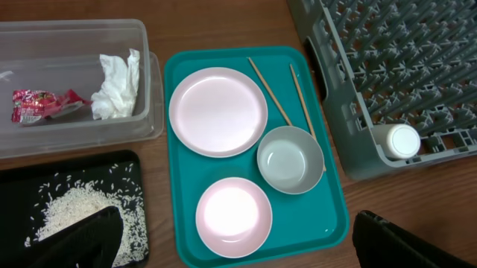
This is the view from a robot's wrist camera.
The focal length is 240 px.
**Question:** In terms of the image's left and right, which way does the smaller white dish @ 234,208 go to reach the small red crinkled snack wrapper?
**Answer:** left

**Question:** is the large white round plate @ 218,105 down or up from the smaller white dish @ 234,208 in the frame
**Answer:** up

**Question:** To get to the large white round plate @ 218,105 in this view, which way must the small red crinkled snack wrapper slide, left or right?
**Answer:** right

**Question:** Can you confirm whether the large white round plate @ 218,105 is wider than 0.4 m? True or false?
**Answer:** false

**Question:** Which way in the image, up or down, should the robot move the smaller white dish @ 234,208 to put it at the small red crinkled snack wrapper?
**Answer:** up

